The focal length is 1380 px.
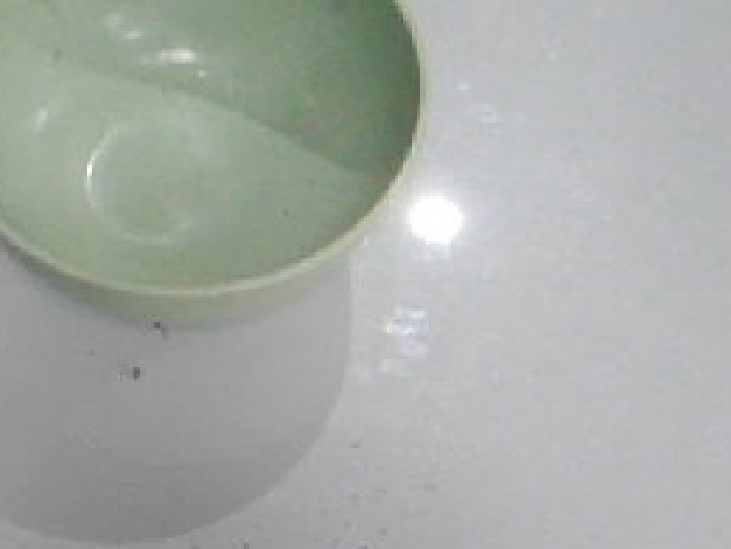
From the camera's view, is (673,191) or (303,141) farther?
(673,191)

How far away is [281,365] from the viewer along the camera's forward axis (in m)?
0.394

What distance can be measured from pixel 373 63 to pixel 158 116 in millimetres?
69

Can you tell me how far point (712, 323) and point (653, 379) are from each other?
2.7 cm

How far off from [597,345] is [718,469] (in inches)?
1.84

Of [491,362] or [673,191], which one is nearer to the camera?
[491,362]

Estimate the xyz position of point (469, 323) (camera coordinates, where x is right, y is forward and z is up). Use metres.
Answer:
(0.030, 0.410, -0.014)

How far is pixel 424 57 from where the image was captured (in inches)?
14.29

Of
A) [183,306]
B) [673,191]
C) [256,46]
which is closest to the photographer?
[183,306]

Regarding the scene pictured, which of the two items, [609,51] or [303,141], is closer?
[303,141]

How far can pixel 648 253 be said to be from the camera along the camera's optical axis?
1.414 feet

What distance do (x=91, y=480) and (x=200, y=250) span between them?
74 millimetres

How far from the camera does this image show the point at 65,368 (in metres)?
0.384

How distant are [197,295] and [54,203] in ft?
0.253

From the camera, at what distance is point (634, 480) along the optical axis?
0.395 meters

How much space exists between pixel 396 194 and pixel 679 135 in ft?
0.462

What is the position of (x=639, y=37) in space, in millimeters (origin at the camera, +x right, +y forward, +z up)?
(88, 472, 77)

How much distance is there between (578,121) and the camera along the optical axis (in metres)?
0.451

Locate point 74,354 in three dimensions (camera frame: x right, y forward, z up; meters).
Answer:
(-0.083, 0.387, -0.023)

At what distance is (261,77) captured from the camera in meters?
0.415

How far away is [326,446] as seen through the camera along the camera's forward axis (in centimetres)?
38.5

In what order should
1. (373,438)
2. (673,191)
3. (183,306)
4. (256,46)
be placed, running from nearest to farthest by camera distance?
(183,306)
(373,438)
(256,46)
(673,191)

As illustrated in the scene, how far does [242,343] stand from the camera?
1.297ft
